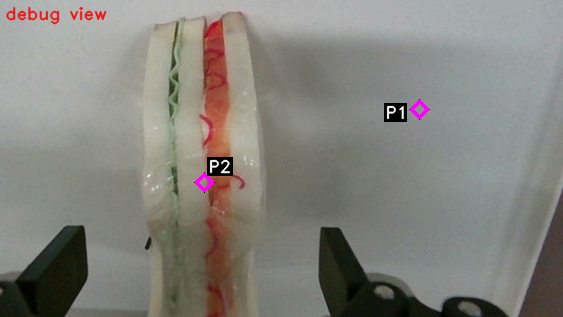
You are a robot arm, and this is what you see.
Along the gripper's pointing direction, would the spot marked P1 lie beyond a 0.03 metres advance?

yes

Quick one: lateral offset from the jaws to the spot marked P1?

Roughly 0.113 metres to the right for the spot marked P1.

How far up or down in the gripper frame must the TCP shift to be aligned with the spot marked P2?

Jog 0.028 metres up.

